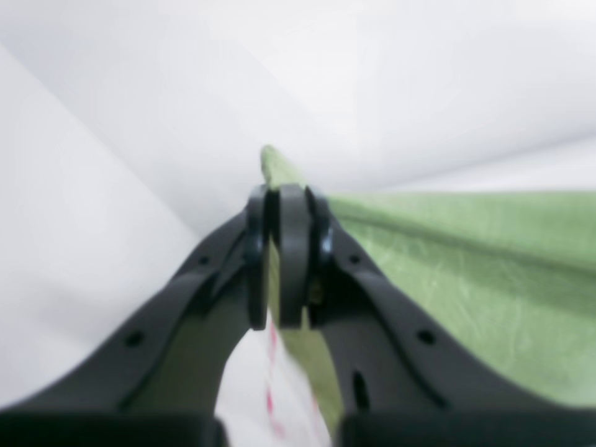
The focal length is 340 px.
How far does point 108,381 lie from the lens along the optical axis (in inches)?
2.07

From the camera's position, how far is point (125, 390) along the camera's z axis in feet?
0.168

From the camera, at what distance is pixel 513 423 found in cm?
4.2

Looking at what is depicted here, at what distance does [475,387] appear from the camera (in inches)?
2.10

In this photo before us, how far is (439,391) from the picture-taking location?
5.2 centimetres
